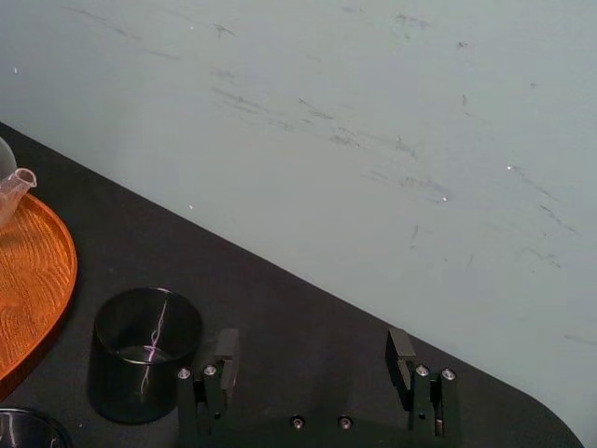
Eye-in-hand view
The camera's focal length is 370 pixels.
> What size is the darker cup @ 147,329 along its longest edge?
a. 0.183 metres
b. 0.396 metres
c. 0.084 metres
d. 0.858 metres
c.
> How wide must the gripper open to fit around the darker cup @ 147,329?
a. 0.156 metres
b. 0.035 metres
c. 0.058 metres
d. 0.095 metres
c.
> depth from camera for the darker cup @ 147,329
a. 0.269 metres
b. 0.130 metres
a.
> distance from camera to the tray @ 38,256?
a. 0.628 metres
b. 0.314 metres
b.
